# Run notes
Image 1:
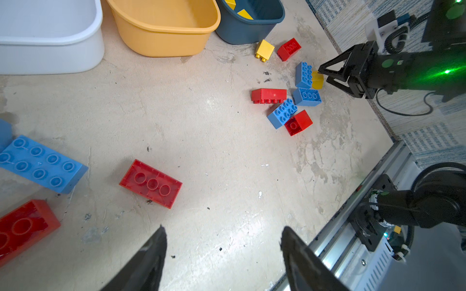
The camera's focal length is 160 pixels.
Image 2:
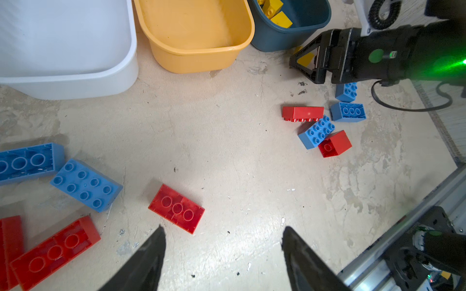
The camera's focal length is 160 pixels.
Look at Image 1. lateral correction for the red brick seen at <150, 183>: Left 0.09 meters.
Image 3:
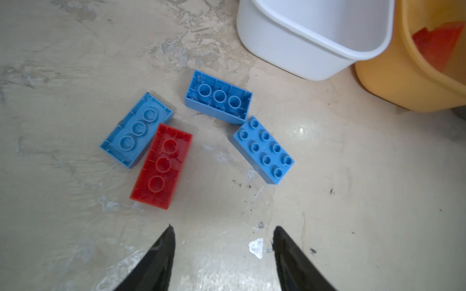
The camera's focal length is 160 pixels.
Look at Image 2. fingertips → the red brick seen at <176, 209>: 0.13 meters.
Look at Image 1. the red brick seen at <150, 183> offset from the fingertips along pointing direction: 0.09 meters.
